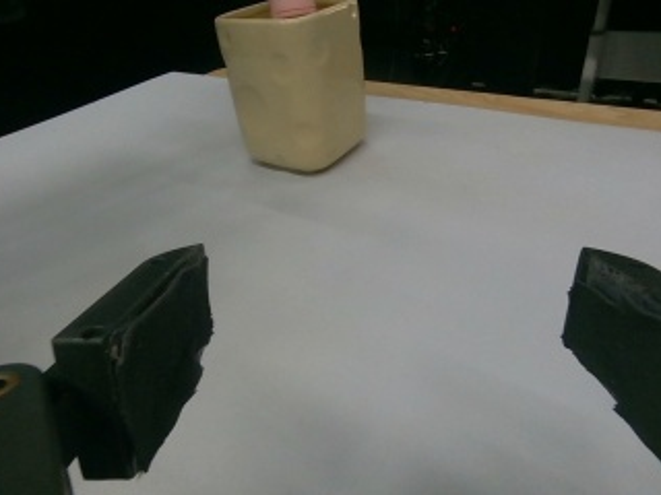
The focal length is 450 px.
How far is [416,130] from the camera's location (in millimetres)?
389

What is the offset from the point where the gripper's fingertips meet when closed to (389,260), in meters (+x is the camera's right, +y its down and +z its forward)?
(0.021, 0.001, 0.140)

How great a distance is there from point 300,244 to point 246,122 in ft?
0.403

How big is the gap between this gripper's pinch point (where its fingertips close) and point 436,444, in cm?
8.9

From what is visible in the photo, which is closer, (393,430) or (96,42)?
(393,430)

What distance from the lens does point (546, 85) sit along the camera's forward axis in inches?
61.90

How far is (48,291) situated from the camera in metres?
0.268

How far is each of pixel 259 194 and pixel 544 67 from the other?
1.570m

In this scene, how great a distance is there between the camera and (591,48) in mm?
1405

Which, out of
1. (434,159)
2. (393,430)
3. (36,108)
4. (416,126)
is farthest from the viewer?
(36,108)

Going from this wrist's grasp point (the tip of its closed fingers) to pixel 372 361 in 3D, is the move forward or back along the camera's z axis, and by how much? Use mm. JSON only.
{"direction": "forward", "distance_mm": 86}

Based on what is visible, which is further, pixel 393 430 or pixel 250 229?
pixel 250 229

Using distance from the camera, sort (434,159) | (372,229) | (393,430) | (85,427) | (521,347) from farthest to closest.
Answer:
1. (434,159)
2. (372,229)
3. (521,347)
4. (393,430)
5. (85,427)

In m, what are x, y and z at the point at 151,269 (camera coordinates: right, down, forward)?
(-0.032, 0.004, 0.082)

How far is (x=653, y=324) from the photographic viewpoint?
0.229 feet

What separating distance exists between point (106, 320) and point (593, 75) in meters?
1.745

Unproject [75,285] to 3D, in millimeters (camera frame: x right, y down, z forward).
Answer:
(-151, 23, 270)

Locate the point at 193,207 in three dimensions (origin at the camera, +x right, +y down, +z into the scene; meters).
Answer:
(-0.099, -0.029, 0.328)

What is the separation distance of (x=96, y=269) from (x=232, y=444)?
0.532 ft

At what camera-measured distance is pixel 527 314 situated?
0.682 ft

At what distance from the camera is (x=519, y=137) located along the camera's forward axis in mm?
358

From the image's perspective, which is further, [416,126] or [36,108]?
[36,108]

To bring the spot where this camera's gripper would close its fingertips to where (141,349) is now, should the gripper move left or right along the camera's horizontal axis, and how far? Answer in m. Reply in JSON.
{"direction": "left", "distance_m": 0.040}

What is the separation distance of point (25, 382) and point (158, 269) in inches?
1.07

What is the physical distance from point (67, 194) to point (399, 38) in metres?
1.483

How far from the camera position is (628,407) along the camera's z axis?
0.250ft

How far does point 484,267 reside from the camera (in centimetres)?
23.8
